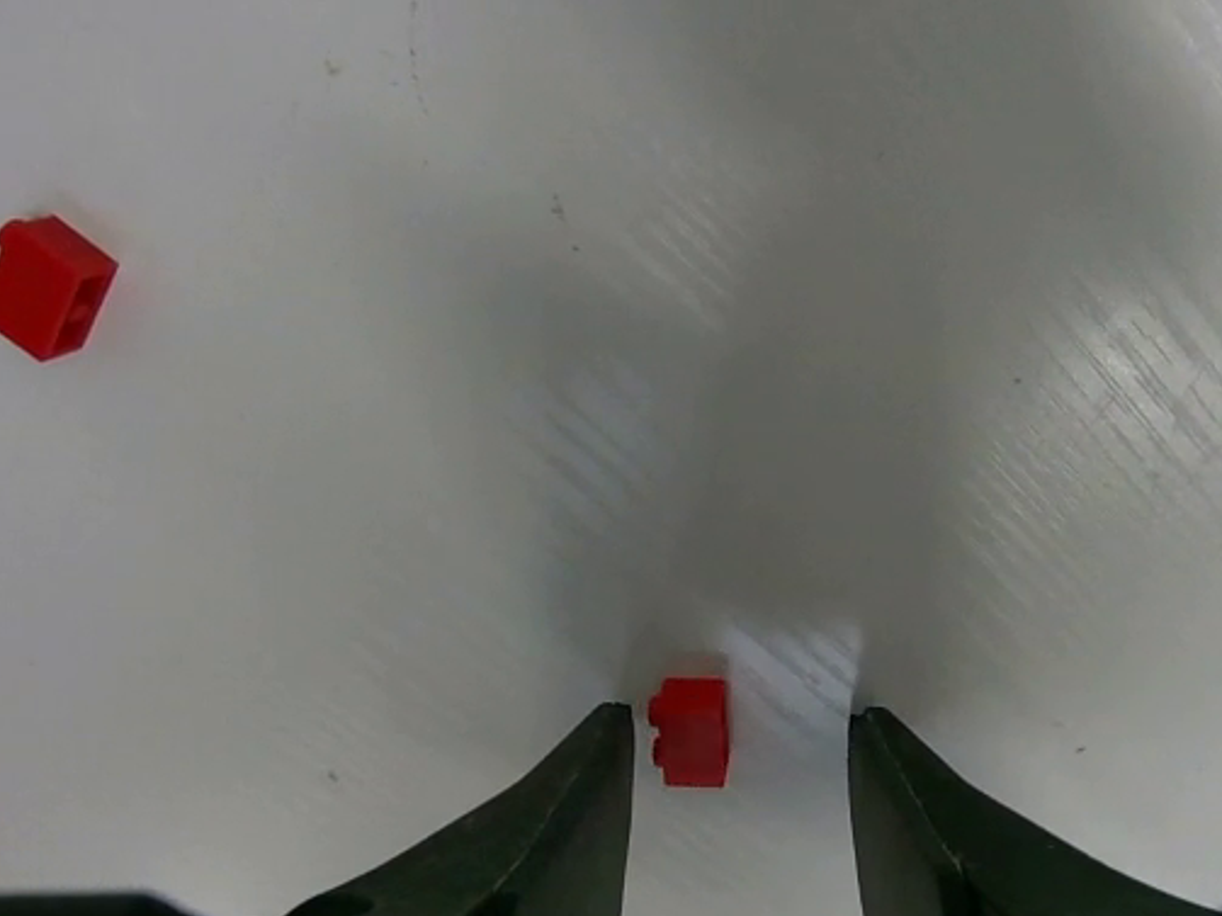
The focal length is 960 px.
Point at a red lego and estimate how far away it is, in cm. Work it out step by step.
Position in the image: (44, 287)
Edges: (17, 346), (68, 226)
Apparent span = √((68 - 17)² + (346 - 226)²) = 130 px
True span ≈ 1.8 cm
Depth = focal length × true span / apparent span = 960 × 1.8 / 130 = 13.3 cm
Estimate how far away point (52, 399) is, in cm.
13.9
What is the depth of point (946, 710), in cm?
14.7
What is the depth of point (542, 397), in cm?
13.0
